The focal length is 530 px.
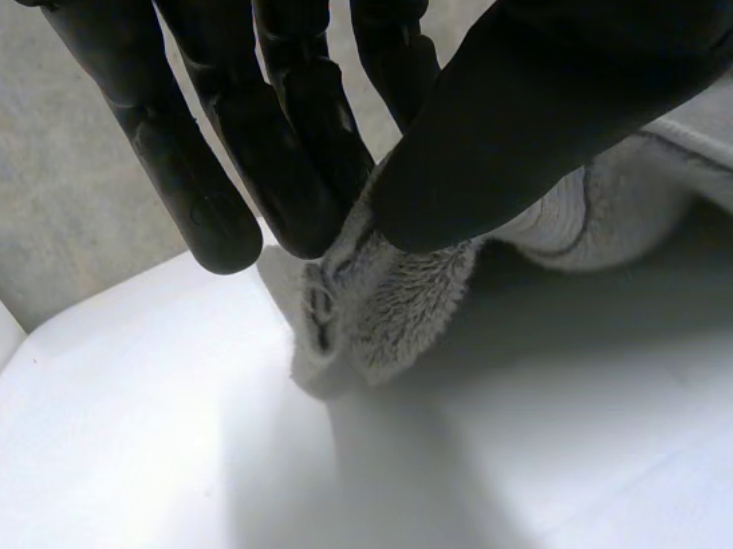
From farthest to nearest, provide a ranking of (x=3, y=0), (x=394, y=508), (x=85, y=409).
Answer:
(x=3, y=0), (x=85, y=409), (x=394, y=508)

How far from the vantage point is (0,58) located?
52.6 centimetres

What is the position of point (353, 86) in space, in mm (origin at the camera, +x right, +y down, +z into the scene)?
(-16, -229, 635)

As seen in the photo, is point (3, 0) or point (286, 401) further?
point (3, 0)

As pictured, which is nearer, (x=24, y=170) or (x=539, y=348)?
(x=539, y=348)

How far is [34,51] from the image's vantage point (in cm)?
53.2

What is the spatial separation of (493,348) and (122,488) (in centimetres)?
20.1

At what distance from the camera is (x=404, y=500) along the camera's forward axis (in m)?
0.19

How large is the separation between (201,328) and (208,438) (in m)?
0.15

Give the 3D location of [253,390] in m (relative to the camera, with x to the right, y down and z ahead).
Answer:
(-0.064, 0.066, 0.302)

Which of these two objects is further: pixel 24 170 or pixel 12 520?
pixel 24 170

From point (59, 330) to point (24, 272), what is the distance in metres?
0.10

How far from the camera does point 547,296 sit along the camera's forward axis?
26.2 cm

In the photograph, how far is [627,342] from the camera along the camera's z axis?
0.21 m

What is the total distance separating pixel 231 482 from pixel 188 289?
11.85 inches

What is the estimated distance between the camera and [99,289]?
62.8 centimetres

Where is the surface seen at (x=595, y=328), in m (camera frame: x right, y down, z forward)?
(0.100, 0.024, 0.229)

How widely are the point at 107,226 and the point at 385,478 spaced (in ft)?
1.72

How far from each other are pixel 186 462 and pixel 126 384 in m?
0.14

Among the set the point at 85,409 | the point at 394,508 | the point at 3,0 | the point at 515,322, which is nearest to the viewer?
the point at 394,508

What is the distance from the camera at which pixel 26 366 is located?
50.6 cm

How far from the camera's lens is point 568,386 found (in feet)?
0.68

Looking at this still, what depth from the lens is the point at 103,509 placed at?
10.29 inches
